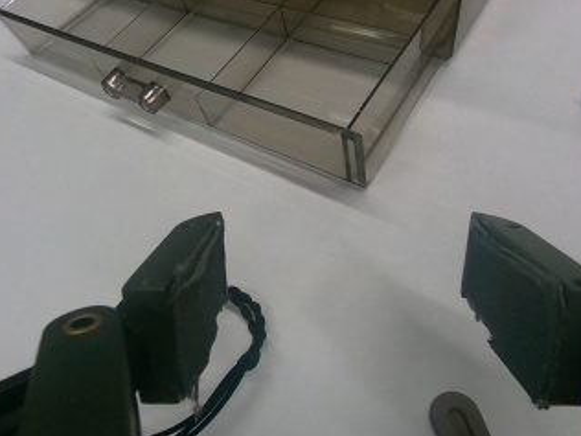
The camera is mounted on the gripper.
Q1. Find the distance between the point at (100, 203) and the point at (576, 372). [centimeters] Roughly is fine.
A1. It comes to 17 centimeters.

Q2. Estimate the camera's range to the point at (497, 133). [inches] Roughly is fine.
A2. Close to 6 inches.

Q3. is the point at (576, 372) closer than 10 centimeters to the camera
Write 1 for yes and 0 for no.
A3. 1

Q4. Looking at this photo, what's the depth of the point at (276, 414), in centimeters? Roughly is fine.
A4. It's 12 centimeters away.

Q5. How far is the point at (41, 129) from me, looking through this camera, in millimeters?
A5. The depth is 209 millimeters.

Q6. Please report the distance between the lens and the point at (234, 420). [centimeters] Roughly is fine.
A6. Close to 12 centimeters.

